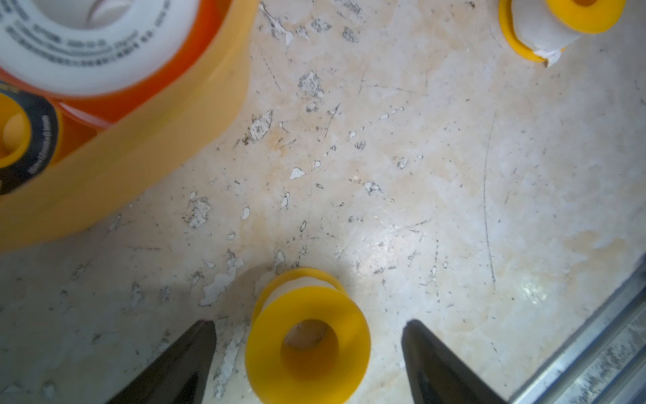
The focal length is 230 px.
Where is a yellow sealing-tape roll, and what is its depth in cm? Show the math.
Position in the image: (294, 373)
Edges: (249, 335), (369, 335)
Apparent size = 369 - 249 = 120 px
Real size ≈ 5.4 cm
Distance = focal length * real size / apparent size = 230 * 5.4 / 120 = 10.3 cm
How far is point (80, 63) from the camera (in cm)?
6.5
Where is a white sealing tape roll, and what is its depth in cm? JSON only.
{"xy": [70, 58], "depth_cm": 6.5}
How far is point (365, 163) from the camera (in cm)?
13.4
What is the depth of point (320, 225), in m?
0.129
